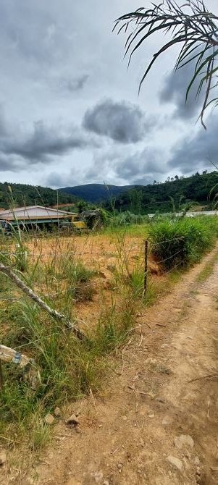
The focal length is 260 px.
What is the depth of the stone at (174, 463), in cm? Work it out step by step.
Edges: (167, 457), (183, 469)
True size ~ 12.3 cm
Size in pixels = sqrt((183 - 167)**2 + (469 - 457)**2) = 20 px
Distance from the camera = focal length * true size / size in pixels = 260 * 12.3 / 20 = 159.9 cm
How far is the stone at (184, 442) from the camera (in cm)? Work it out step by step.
Edges: (173, 441), (193, 441)
True size ~ 12.9 cm
Size in pixels = 193 - 173 = 20 px
Distance from the camera = focal length * true size / size in pixels = 260 * 12.9 / 20 = 167.7 cm
